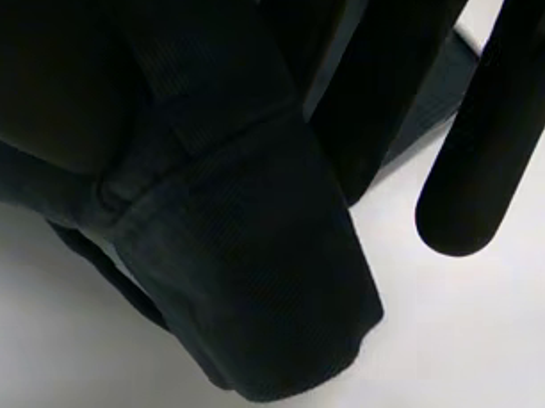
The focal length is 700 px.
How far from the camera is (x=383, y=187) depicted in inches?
13.51

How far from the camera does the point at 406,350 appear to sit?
0.917 feet

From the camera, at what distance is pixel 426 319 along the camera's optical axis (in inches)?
11.72

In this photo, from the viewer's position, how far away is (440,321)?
30.1 cm

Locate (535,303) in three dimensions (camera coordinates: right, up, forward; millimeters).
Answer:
(127, -49, 344)

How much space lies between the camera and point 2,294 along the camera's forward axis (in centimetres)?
20.6

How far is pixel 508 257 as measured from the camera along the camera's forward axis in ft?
1.18

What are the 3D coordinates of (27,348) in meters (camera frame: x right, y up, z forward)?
(-0.071, -0.042, 0.199)

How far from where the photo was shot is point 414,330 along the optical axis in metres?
0.29

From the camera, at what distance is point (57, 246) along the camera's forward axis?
0.741 feet

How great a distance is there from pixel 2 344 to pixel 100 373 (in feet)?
0.10

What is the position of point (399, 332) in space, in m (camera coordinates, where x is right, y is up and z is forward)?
(0.051, -0.052, 0.285)

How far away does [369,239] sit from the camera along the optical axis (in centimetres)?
31.2
